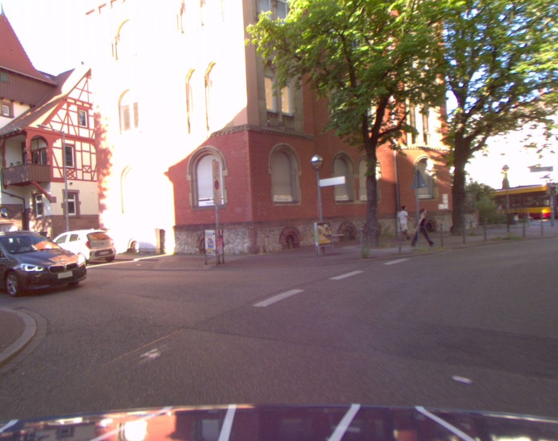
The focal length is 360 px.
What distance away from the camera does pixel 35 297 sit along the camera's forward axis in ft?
28.4

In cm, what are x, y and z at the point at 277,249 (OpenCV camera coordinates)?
(-14, 126, 1595)

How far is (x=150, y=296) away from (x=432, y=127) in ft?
70.3

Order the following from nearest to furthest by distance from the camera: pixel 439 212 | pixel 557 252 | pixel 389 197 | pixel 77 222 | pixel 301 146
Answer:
pixel 557 252 → pixel 301 146 → pixel 389 197 → pixel 439 212 → pixel 77 222

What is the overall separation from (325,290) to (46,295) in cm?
699

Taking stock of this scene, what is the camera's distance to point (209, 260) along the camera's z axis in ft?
47.0

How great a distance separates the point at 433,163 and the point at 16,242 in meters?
22.2

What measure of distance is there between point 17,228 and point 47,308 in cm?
2479

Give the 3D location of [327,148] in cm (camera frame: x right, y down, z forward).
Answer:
(235, -366, 1900)

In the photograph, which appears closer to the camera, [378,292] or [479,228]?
[378,292]

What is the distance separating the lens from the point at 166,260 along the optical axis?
1502 cm

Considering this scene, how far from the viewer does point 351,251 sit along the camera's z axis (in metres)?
15.8

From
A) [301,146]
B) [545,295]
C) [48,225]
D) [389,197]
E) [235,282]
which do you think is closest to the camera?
[545,295]

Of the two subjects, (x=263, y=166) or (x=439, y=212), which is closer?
(x=263, y=166)

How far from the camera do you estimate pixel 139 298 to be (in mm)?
7898

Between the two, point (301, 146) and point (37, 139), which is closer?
point (301, 146)

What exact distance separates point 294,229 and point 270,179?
2594mm

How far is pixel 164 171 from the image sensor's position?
17.0 metres

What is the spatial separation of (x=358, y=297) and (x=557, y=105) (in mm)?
16526

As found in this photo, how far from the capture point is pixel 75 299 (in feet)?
26.7

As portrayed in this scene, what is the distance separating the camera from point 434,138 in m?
23.8

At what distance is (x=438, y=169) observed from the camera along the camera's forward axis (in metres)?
23.8

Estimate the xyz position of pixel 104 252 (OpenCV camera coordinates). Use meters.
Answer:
(-7.46, 1.35, 14.67)
